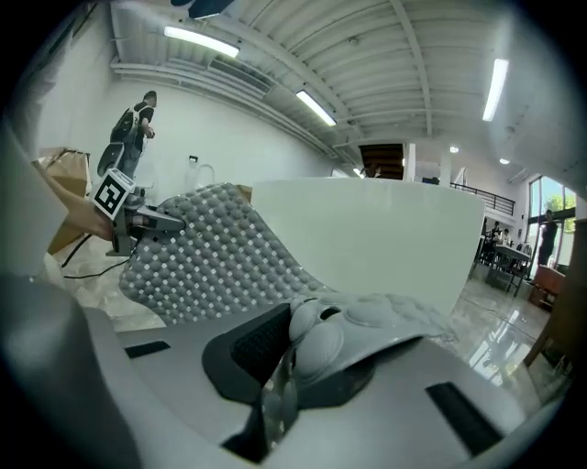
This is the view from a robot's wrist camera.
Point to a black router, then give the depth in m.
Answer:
Not visible.
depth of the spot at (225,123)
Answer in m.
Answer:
About 2.27 metres.
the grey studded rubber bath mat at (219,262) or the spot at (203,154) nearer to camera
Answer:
The grey studded rubber bath mat at (219,262).
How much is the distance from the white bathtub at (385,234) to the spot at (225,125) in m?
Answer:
About 3.44 metres.
